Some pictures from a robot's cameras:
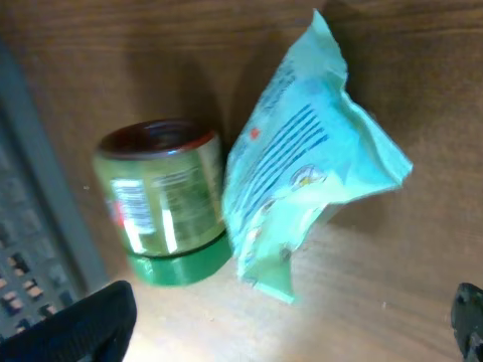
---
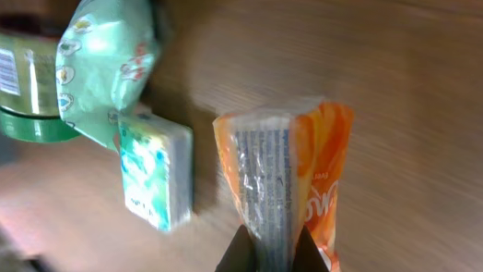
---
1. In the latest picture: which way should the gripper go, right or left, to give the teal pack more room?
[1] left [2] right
[2]
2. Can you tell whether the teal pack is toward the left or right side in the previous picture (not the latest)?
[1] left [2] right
[2]
